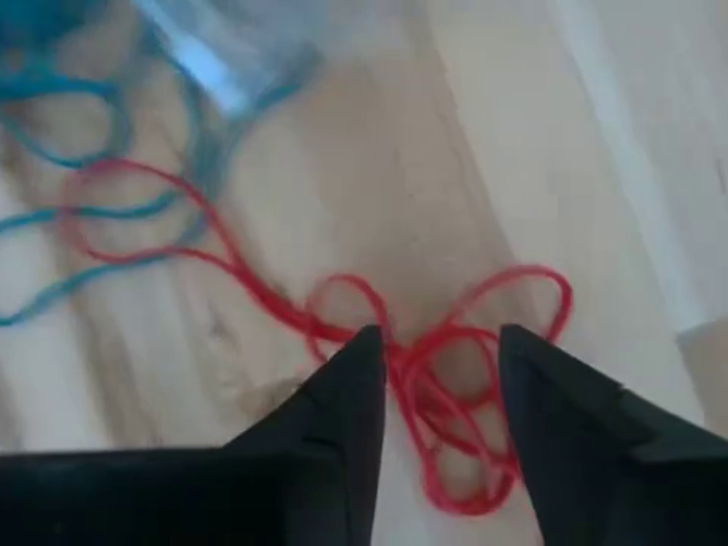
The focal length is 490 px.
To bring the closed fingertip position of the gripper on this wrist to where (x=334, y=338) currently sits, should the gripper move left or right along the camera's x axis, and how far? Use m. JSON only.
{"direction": "left", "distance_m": 0.027}

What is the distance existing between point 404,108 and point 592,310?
3.22 inches

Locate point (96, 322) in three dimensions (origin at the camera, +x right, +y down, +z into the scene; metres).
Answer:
(-0.081, 0.015, 0.155)

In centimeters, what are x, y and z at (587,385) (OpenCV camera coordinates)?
(3.5, 1.8, 7.5)

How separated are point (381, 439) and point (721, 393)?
4.27 inches

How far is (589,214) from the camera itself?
141 millimetres

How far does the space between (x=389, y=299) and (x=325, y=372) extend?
0.221ft

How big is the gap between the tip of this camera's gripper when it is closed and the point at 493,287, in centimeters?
4.3

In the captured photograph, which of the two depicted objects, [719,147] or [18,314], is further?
[18,314]

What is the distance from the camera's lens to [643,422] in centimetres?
6.4

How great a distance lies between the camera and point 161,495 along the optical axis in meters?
0.037

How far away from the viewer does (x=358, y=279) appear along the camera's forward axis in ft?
0.483

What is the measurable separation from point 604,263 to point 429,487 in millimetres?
84

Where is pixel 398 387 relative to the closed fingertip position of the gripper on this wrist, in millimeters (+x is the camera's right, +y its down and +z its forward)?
(-8, 15, 36)

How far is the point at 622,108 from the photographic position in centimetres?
14.0

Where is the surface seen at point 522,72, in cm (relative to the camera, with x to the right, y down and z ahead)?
(4.7, -6.0, 14.3)

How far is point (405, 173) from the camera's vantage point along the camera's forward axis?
146mm

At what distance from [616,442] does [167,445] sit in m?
0.133

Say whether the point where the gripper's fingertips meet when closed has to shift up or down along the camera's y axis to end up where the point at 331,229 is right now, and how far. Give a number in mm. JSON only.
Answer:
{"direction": "up", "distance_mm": 31}

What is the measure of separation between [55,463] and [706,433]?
2.85 inches

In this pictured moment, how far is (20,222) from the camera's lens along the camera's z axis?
0.516ft

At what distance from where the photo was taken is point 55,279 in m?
0.156

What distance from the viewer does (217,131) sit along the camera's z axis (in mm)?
152
